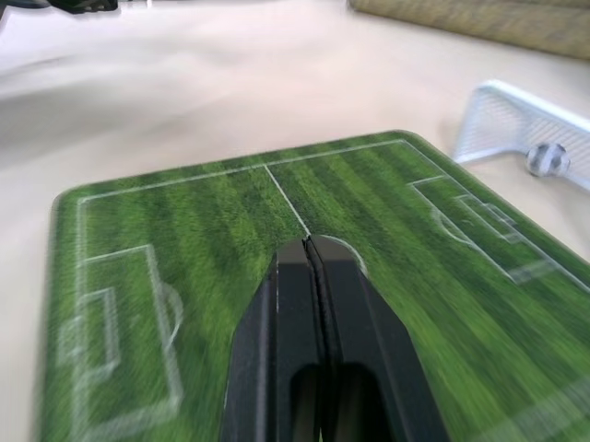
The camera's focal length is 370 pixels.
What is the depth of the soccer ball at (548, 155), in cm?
23.5
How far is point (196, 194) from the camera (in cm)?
17.5
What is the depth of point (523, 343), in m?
0.12
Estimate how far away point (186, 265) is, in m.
0.14
